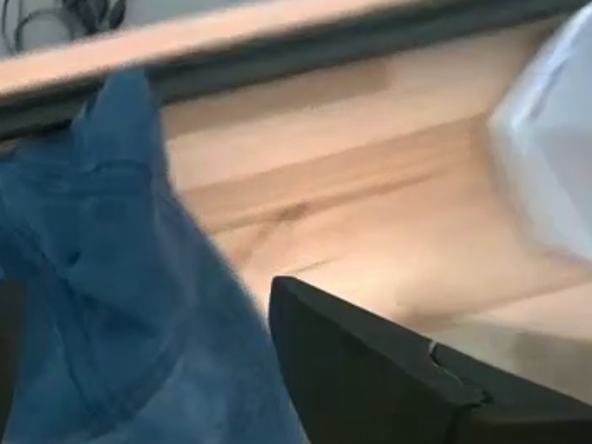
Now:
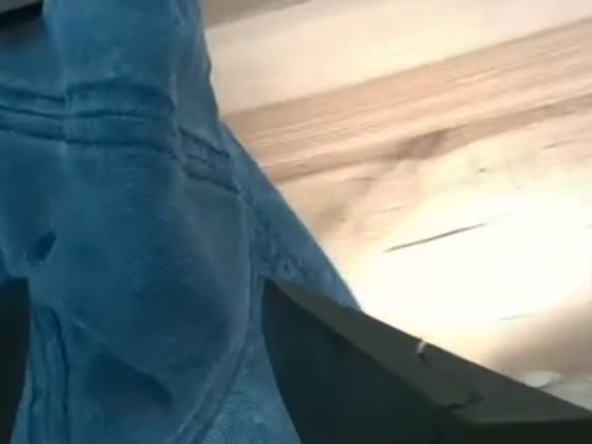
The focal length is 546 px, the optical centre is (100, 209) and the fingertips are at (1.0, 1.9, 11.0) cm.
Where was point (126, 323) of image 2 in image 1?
[127, 299]
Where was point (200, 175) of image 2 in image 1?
[168, 220]
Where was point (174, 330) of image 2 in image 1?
[154, 304]
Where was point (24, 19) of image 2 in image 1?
[55, 130]
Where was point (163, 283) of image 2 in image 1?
[148, 275]
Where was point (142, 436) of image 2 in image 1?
[140, 353]
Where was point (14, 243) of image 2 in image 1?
[55, 257]
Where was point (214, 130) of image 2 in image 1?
[173, 197]
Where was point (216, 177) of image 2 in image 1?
[176, 222]
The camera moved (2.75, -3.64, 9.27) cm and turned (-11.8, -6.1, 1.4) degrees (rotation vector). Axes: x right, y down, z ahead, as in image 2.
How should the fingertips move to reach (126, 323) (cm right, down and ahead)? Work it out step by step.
Same point in image 1: (127, 299)
Lens distortion: small
With the camera's turn undone = (127, 299) rotated by (11.8, 6.1, -1.4) degrees = (186, 185)
Disparity in y = 185 - 323 = -138 px
Pixels from centre = 185 - 209 = -24 px
Depth = (focal length * move down - pixels from centre * move ahead) / disparity = (546 * (-3.64) - (-24) * 9.27) / (-138) = (-1987.44 - (-222.48)) / (-138) = -1764.96 / (-138) = 12.8 cm
Right of the camera = (x - centre x) * depth / focal length = (126 - 100) * 12.8 / 546 = 0.6 cm
Down from the camera = (y - centre y) * depth / focal length = (323 - 209) * 12.8 / 546 = 2.7 cm
From the fingertips = (right, down, depth) - fingertips = (0.6, 2.7, 12.8) - (1.0, 1.9, 11.0) = (-0.4, 0.8, 1.8) cm
If I closed now, would that point be between the fingertips? maybe
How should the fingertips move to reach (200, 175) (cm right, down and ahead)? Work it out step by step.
Same point in image 1: (168, 220)
Lens distortion: small
With the camera's turn undone = (168, 220) rotated by (11.8, 6.1, -1.4) degrees = (229, 103)
Disparity in y = 103 - 175 = -72 px
Pixels from centre = 103 - 209 = -106 px
Depth = (focal length * move down - pixels from centre * move ahead) / disparity = (546 * (-3.64) - (-106) * 9.27) / (-72) = (-1987.44 - (-982.62)) / (-72) = -1004.82 / (-72) = 14.0 cm
Right of the camera = (x - centre x) * depth / focal length = (200 - 100) * 14.0 / 546 = 2.6 cm
Down from the camera = (y - centre y) * depth / focal length = (175 - 209) * 14.0 / 546 = -0.9 cm
From the fingertips = (right, down, depth) - fingertips = (2.6, -0.9, 14.0) - (1.0, 1.9, 11.0) = (1.6, -2.8, 3.0) cm
If I closed now, would that point be between the fingertips? no
